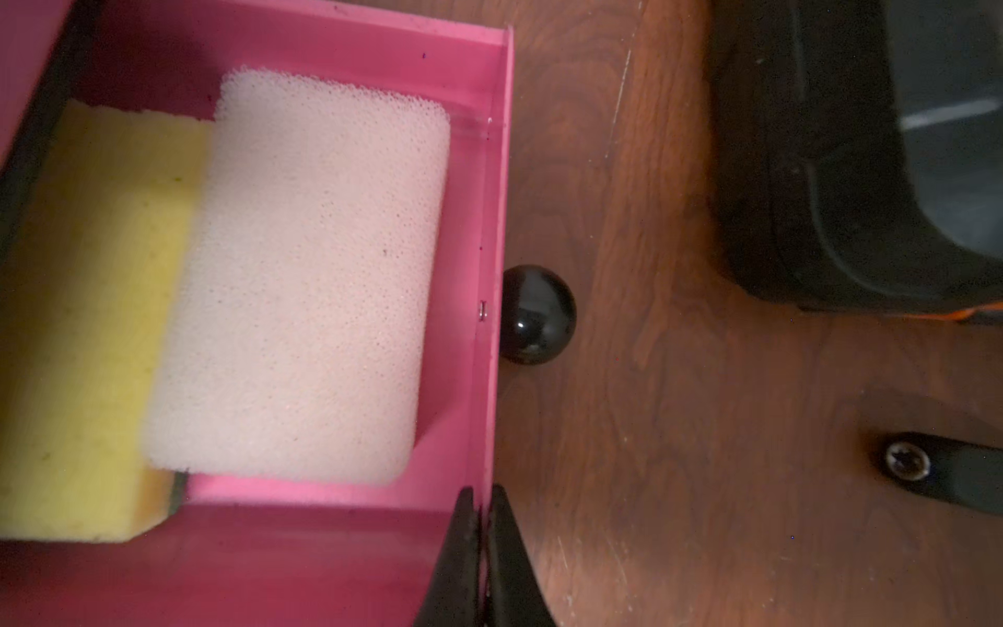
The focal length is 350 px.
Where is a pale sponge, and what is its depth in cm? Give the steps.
Location: (290, 371)
Opposite edges: (274, 477), (327, 83)
Span in pixels = √((327 − 274)² + (477 − 83)²) = 398 px
Real span ≈ 11.9 cm
Distance = focal length × real span ÷ span in pixels = 350 × 11.9 ÷ 398 = 10.5 cm
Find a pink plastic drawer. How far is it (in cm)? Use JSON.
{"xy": [269, 552], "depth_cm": 11.5}
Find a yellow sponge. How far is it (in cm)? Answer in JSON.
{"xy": [95, 259], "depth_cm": 10.6}
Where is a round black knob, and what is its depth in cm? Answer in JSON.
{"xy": [538, 301], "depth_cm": 11.8}
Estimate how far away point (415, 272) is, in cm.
11.7
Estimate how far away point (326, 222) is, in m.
0.114
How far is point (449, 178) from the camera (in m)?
0.144
